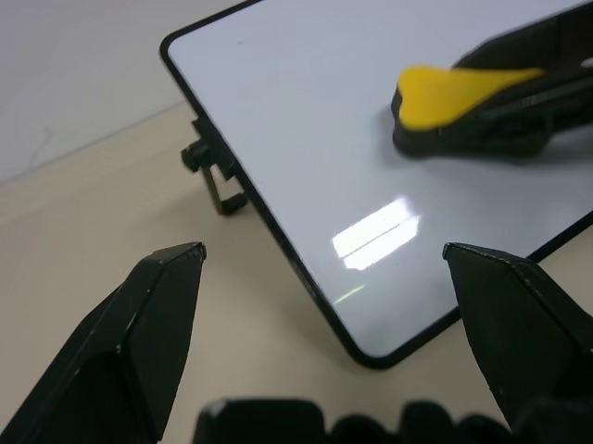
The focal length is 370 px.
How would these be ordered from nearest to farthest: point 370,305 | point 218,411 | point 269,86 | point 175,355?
point 218,411 < point 175,355 < point 370,305 < point 269,86

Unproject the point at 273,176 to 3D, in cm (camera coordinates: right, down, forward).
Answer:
(-1.1, -2.3, 17.0)

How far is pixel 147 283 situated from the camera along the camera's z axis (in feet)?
0.23

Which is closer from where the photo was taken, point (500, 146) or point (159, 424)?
point (159, 424)

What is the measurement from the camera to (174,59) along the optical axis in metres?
0.20

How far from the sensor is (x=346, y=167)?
172 millimetres

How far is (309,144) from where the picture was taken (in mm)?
176

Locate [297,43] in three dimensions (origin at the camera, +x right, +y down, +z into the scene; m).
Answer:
(0.001, -0.100, 0.200)

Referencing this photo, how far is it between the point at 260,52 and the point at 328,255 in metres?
0.12

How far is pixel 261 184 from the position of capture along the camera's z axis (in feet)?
0.55

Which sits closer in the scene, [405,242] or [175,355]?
[175,355]

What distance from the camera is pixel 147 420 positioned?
0.07 m

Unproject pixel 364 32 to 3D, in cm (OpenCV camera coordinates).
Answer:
(3.8, -10.8, 20.3)

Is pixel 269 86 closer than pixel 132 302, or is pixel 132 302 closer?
pixel 132 302

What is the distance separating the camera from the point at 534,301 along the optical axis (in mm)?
68

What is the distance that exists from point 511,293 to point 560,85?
3.92 inches

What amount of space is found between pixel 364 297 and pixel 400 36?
149 millimetres

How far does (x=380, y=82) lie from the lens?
0.19m

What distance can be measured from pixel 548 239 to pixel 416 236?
0.06 meters

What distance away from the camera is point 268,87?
0.618 feet

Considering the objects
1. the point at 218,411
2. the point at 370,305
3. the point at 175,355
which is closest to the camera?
the point at 218,411

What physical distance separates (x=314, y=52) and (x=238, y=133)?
65 millimetres

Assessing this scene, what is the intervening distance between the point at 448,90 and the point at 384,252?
0.07m
